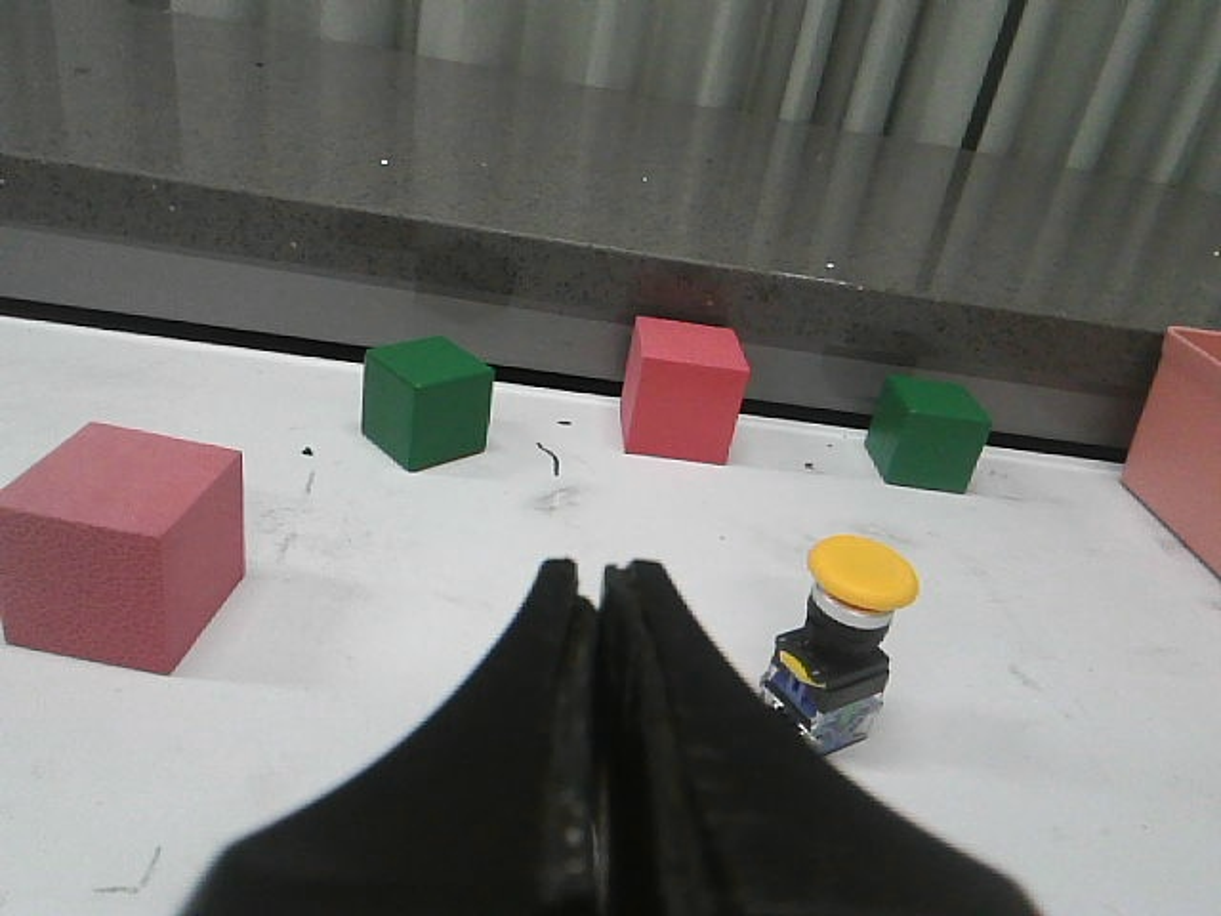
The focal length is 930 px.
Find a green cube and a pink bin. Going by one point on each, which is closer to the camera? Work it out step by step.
Green cube: at (426, 411), depth ≈ 46.1 cm
Pink bin: at (1172, 472), depth ≈ 54.8 cm
Compare the depths: 46.1 < 54.8
Closer: green cube
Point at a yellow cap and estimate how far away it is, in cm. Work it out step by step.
Position in the image: (859, 571)
Edges: (810, 551), (916, 594)
Span in pixels = √((916 - 810)² + (594 - 551)²) = 114 px
Physical span ≈ 3.8 cm
Depth = focal length · physical span / span in pixels = 930 · 3.8 / 114 = 31.0 cm
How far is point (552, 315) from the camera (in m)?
0.566
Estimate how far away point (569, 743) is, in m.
0.078
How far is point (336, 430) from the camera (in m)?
0.497
